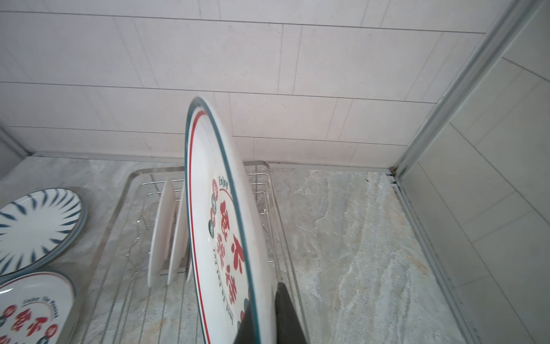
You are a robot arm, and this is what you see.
nearer to lens (the spot at x=300, y=165 / the spot at x=156, y=97)	spot at x=156, y=97
the spot at x=87, y=38 rearward offset from the spot at x=67, y=313 (mm)	70
the spot at x=462, y=288 depth (from camera) (mm)	421
depth to the spot at x=83, y=262 (mm)	408
the spot at x=59, y=333 camera depth (mm)	320
